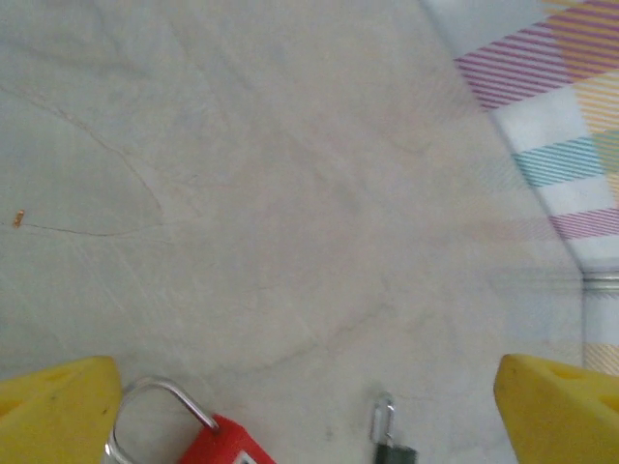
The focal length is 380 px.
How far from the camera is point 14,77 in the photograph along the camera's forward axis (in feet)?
0.410

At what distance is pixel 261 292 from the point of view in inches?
7.33

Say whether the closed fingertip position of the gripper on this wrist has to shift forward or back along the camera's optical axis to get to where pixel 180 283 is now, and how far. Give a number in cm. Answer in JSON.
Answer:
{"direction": "forward", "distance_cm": 6.5}

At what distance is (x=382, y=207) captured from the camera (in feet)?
0.874

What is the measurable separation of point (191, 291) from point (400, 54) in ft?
0.842

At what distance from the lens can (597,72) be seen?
0.375 metres

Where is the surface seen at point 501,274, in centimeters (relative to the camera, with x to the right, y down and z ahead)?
(21.5, 4.4, 41.2)

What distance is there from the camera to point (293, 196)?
0.681ft

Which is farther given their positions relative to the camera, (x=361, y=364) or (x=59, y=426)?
(x=361, y=364)

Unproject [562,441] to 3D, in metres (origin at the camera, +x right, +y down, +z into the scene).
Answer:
(0.049, 0.039, 0.071)

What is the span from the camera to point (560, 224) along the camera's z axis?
24.31 inches

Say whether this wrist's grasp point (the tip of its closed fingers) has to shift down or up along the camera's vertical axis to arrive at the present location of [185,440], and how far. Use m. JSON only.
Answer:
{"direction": "down", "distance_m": 0.049}

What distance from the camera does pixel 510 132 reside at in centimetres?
47.1

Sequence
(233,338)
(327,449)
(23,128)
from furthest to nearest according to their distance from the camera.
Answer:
(327,449) → (233,338) → (23,128)

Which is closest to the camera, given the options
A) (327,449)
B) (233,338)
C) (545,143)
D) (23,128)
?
(23,128)

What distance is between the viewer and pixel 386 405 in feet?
0.806

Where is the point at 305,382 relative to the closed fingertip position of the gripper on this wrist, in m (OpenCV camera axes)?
(0.000, 0.044, 0.108)

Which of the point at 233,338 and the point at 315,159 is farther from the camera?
the point at 315,159

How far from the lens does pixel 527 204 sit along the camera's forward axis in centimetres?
50.5

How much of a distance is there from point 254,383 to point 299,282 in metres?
0.055

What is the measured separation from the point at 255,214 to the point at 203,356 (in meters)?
0.070

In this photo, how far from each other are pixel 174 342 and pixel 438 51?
0.348m

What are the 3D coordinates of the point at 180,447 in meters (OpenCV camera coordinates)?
(-0.050, 0.086, 0.151)

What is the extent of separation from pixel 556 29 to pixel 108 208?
1.346 feet

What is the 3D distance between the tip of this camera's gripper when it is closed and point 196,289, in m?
0.085

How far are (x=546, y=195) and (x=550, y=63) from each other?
24.5cm

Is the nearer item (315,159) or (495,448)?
(315,159)
